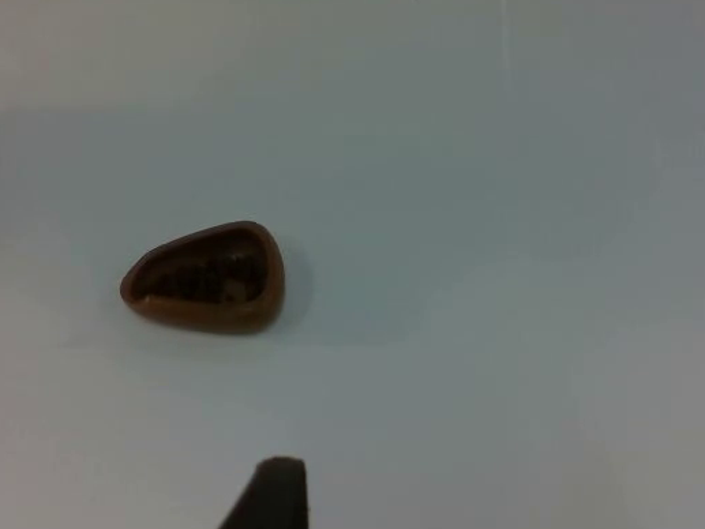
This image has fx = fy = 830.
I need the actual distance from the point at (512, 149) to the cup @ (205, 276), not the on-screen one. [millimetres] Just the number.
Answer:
235
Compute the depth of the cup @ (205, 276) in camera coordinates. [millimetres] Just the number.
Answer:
503
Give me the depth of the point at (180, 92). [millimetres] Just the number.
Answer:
636
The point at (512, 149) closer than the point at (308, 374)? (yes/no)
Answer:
No
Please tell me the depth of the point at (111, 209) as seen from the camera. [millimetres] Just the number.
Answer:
551
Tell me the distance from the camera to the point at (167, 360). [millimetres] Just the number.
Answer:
469
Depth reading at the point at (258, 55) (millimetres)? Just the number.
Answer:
667
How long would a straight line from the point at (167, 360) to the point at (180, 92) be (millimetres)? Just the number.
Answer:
250
